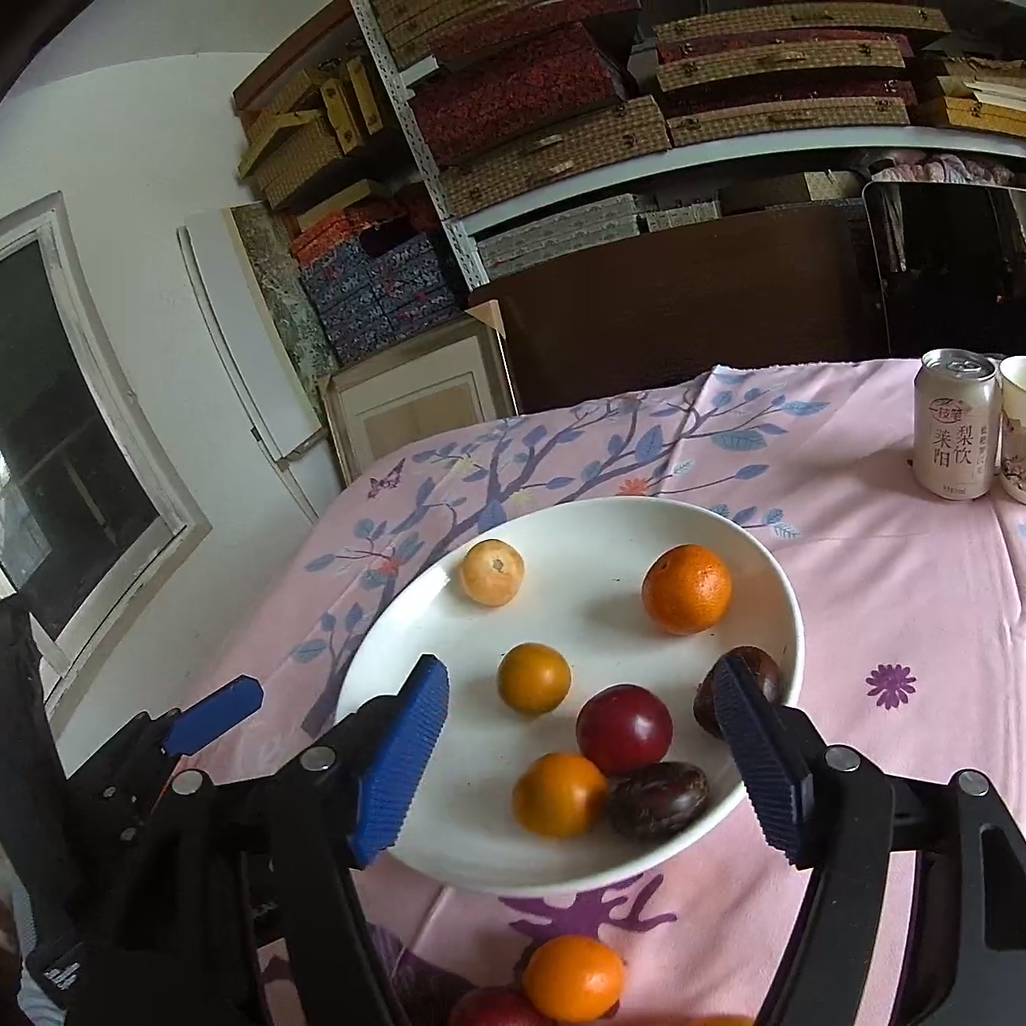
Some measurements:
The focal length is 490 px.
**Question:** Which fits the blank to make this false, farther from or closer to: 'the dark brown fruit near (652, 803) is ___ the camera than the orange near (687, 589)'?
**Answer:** Farther from

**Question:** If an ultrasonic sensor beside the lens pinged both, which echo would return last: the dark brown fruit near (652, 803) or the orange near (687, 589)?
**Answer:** The orange

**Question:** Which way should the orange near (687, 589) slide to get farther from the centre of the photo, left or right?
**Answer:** Right

